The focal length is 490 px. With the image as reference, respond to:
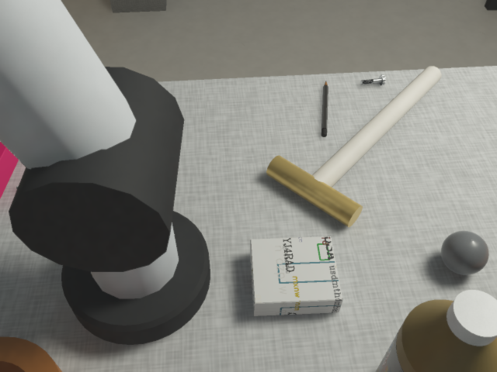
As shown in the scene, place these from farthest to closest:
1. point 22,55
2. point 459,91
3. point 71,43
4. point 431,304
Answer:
point 459,91 → point 431,304 → point 71,43 → point 22,55

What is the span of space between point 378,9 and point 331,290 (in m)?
2.434

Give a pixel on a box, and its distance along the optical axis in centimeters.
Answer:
[294,276], 45.6 centimeters

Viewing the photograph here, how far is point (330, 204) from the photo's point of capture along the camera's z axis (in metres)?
0.517

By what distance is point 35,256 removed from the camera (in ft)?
1.636

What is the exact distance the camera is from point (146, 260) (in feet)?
1.151

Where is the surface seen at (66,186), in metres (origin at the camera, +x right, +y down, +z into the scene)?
(-0.106, 0.000, 0.289)

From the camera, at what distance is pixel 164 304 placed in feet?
1.400

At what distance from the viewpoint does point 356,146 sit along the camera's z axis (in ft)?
1.865

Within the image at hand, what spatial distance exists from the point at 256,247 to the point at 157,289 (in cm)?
10.3

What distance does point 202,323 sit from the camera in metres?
0.453

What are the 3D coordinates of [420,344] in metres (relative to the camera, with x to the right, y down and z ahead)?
(0.110, 0.102, 0.316)

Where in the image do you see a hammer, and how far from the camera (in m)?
(349, 155), 0.560 m

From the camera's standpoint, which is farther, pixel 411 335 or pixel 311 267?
pixel 311 267

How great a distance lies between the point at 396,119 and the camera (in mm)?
610

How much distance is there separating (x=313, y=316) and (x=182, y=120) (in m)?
0.217

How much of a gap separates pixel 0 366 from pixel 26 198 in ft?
0.575

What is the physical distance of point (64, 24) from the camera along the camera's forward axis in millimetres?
271

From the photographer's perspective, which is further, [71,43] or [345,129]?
[345,129]
